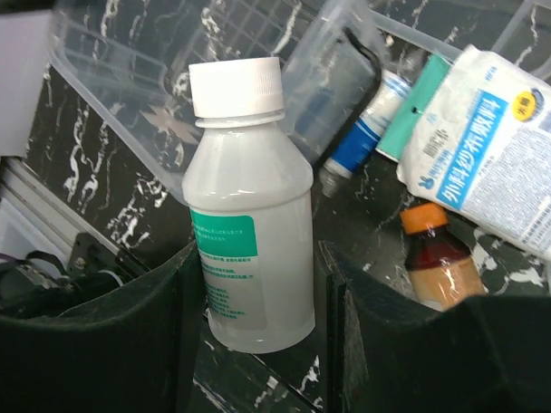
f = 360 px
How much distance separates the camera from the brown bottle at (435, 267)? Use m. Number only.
0.225
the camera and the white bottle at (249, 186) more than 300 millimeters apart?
no
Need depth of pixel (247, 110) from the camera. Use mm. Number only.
105
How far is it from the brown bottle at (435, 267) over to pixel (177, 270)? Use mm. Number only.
180
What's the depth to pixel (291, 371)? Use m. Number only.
0.326
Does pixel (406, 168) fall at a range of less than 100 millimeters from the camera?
no
